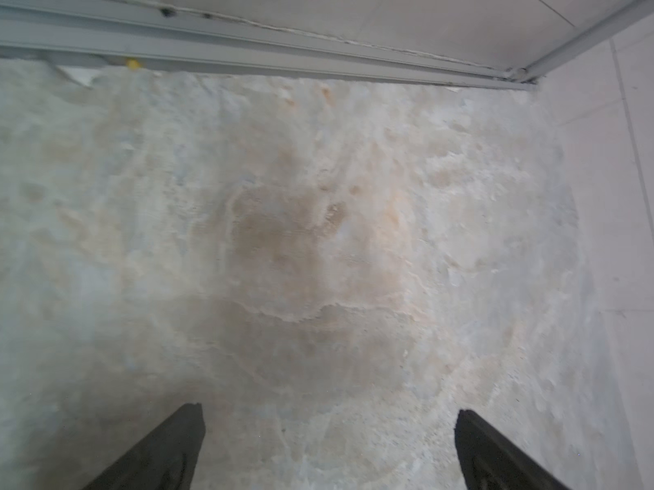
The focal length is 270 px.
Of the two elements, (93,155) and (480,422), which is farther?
(93,155)

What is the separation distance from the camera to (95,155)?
10.3 cm

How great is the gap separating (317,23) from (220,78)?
13.4 centimetres

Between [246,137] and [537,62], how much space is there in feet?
1.710

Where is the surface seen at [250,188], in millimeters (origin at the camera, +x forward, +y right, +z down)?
(133, -36, -25)

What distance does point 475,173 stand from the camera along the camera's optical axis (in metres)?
0.258

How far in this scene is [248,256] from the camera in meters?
0.127

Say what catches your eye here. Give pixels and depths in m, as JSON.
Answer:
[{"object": "stone floor", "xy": [290, 254], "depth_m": 0.139}]

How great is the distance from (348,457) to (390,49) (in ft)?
1.094

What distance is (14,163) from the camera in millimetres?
92

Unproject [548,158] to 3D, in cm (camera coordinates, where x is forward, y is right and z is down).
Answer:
(37.3, 30.4, -11.0)

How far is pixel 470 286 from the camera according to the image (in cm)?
22.4

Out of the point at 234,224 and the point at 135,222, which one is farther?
the point at 234,224

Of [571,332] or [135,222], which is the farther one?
[571,332]

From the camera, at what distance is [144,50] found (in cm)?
15.6

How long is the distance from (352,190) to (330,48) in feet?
0.483

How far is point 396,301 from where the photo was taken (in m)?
0.174

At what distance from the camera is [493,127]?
291 mm
